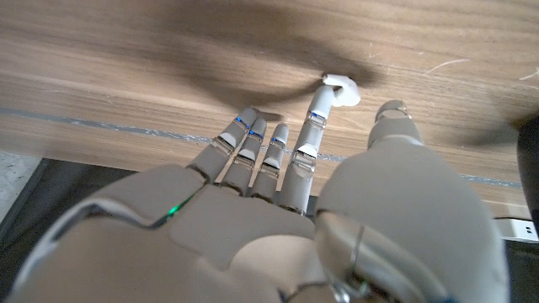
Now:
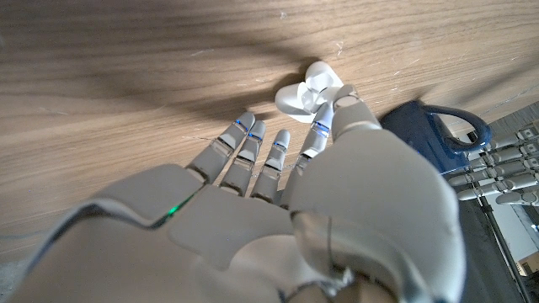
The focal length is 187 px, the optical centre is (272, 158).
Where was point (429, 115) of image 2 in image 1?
out of view
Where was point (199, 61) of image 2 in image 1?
out of view
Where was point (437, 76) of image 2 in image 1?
out of view
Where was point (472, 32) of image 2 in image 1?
out of view
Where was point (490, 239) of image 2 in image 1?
out of view
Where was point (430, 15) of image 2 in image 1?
out of view
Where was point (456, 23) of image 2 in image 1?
out of view
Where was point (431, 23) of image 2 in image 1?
out of view
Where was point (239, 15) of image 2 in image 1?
out of view
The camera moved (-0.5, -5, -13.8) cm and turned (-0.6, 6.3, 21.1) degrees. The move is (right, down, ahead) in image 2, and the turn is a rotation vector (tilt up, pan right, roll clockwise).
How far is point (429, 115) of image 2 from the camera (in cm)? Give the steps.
Same point in image 1: out of view, so can't triangulate
Estimated depth ~ 26.7 cm
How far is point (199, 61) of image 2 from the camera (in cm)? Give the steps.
Same point in image 1: out of view, so can't triangulate
Estimated depth ~ 12.4 cm
